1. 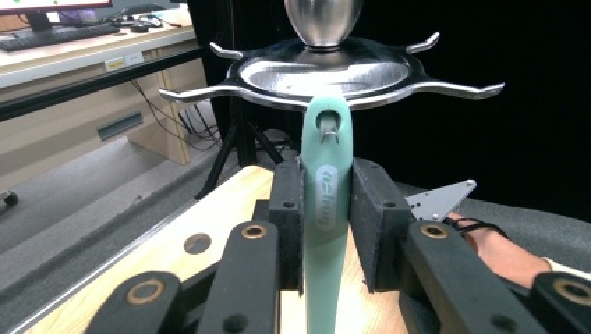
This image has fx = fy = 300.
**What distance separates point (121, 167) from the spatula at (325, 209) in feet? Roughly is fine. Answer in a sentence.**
My estimate is 7 ft.

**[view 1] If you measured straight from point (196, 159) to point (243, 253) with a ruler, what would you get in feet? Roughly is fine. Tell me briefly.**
6 ft

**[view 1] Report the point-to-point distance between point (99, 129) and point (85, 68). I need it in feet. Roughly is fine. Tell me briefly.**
About 1 ft, straight-line.

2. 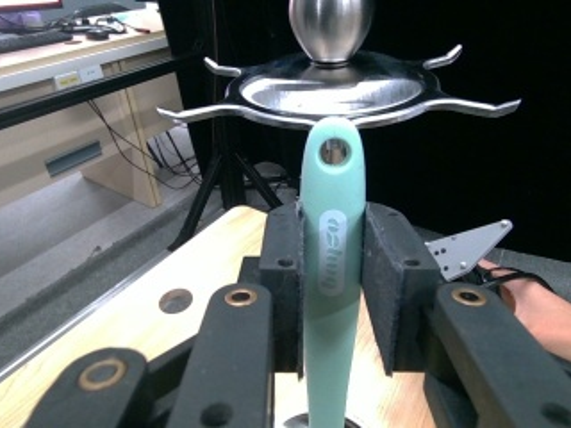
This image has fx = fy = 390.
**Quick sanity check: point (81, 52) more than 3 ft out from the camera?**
Yep

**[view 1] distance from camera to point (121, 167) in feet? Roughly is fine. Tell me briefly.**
Around 6 ft.

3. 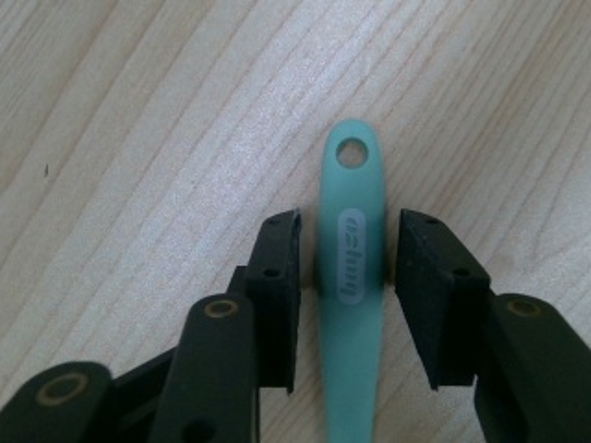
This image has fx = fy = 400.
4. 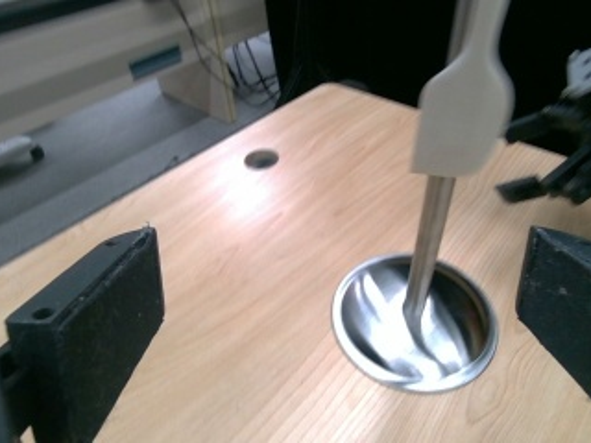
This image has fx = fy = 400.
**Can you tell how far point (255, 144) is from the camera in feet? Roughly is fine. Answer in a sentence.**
It's about 2 ft away.

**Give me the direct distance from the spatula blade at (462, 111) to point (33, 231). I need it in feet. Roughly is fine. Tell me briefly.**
5 ft

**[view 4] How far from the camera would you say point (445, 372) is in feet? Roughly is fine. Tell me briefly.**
Maybe 1 ft.

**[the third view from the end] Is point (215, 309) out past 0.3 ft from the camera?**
Nope

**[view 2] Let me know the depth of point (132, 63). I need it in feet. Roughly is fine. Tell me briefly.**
Close to 5 ft.

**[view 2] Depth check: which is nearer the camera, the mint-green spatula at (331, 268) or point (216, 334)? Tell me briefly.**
Looks like point (216, 334).

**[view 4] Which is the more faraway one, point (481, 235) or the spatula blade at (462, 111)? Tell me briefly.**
Point (481, 235).

